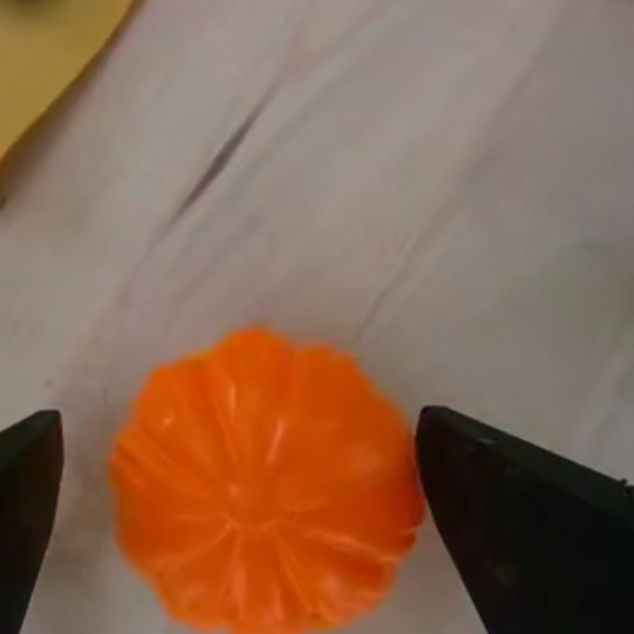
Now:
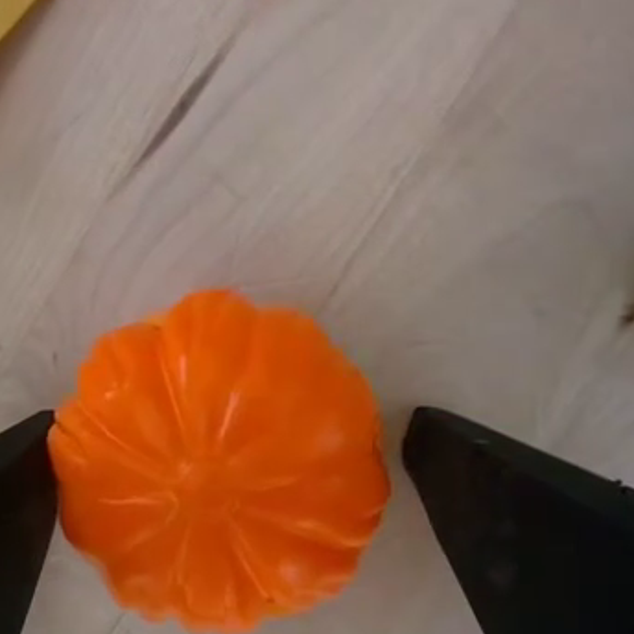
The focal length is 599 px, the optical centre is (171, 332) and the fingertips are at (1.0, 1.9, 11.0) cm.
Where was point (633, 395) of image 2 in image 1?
out of view
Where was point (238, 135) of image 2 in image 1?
[273, 185]
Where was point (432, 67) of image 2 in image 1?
[450, 123]
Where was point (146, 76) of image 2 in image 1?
[187, 134]
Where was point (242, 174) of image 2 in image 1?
[277, 220]
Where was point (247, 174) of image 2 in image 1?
[282, 220]
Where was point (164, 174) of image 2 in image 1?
[205, 221]
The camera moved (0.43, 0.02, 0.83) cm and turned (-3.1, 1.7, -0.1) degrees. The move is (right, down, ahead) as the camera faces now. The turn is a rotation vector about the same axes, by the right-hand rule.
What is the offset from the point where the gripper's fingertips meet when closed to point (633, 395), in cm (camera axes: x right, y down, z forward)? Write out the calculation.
Match in image 1: out of view, so can't triangulate
Depth by eye ~ 9.4 cm
Right of the camera = (x - centre x) * depth / focal length = (633 - 171) * 9.4 / 599 = 7.3 cm
Down from the camera = (y - centre y) * depth / focal length = (395 - 332) * 9.4 / 599 = 1.0 cm
From the fingertips = (right, down, depth) - fingertips = (7.3, 1.0, 9.4) - (1.0, 1.9, 11.0) = (6.3, -0.9, -1.6) cm
Between the fingers? no
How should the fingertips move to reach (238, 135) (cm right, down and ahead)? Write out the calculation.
Match in image 1: (273, 185)
Lens distortion: small
Without the rotation = (273, 185) rotated by (3.1, -1.7, 0.1) degrees = (256, 151)
Disparity in x = 256 - 238 = 18 px
Pixels from centre = 256 - 171 = 85 px
Depth = (focal length * move right - pixels from centre * move ahead) / disparity = (599 * 0.43 - 85 * 0.83) / 18 = (257.57 - 70.55) / 18 = 187.02 / 18 = 10.4 cm
Right of the camera = (x - centre x) * depth / focal length = (238 - 171) * 10.4 / 599 = 1.2 cm
Down from the camera = (y - centre y) * depth / focal length = (135 - 332) * 10.4 / 599 = -3.4 cm
From the fingertips = (right, down, depth) - fingertips = (1.2, -3.4, 10.4) - (1.0, 1.9, 11.0) = (0.2, -5.3, -0.6) cm
Between the fingers? no
